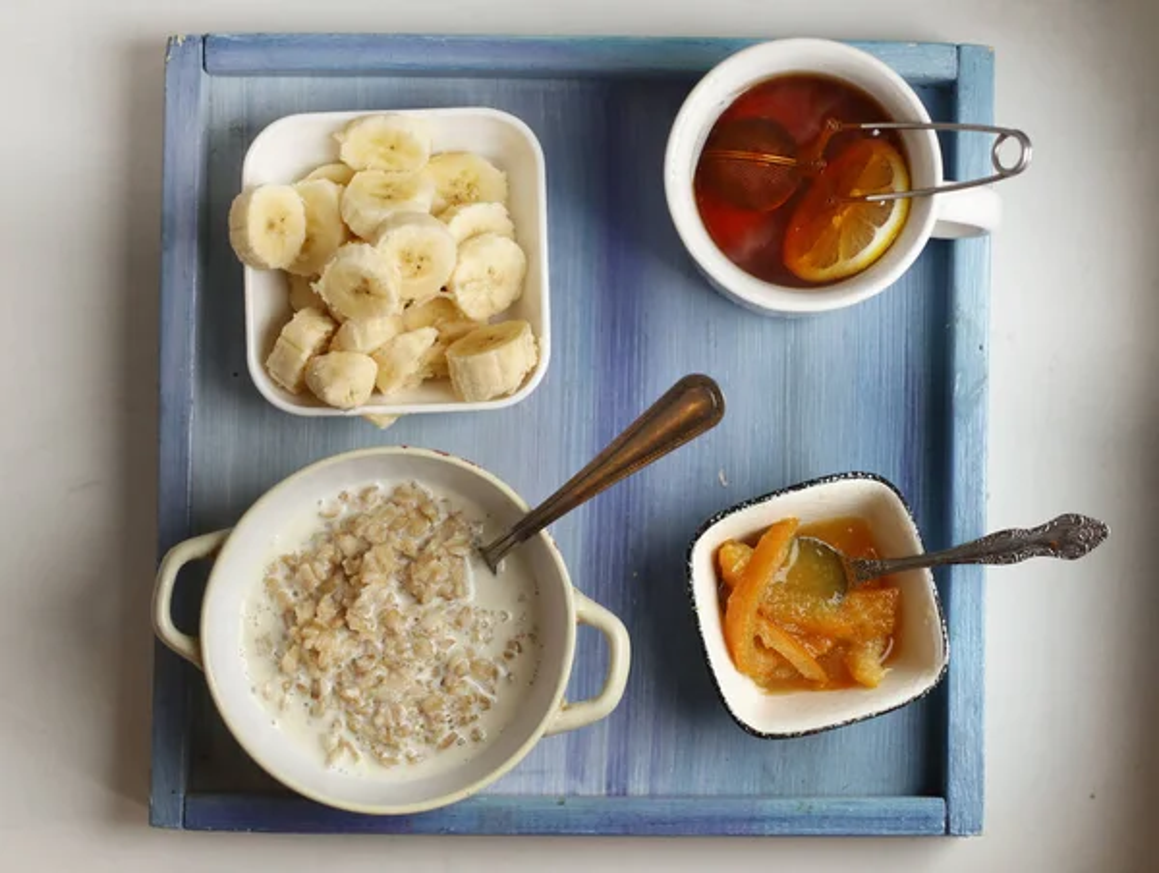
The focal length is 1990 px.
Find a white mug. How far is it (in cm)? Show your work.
Pixel: (916, 147)
Edges: (673, 132), (997, 225)
Span in the image = √((997 − 673)² + (225 − 132)²) = 337 px
Real span ≈ 12.3 cm
Distance from the camera = focal length × real span ÷ span in the image = 1990 × 12.3 ÷ 337 = 72.6 cm
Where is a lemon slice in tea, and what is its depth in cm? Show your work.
Pixel: (847, 221)
Edges: (802, 279), (893, 147)
Span in the image = √((893 − 802)² + (279 − 147)²) = 160 px
Real span ≈ 5.9 cm
Distance from the camera = focal length × real span ÷ span in the image = 1990 × 5.9 ÷ 160 = 73.4 cm
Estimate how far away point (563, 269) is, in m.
0.771
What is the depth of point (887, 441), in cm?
77.4
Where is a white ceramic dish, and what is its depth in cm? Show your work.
Pixel: (250, 574)
Edges: (157, 590), (624, 678)
Span in the image = √((624 − 157)² + (678 − 590)²) = 475 px
Real span ≈ 17.4 cm
Distance from the camera = focal length × real span ÷ span in the image = 1990 × 17.4 ÷ 475 = 72.9 cm
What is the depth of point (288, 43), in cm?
76.3
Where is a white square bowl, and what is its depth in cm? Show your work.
Pixel: (447, 132)
Edges: (246, 329), (543, 163)
Span in the image = √((543 − 246)² + (329 − 163)²) = 340 px
Real span ≈ 12.8 cm
Distance from the camera = focal length × real span ÷ span in the image = 1990 × 12.8 ÷ 340 = 74.9 cm
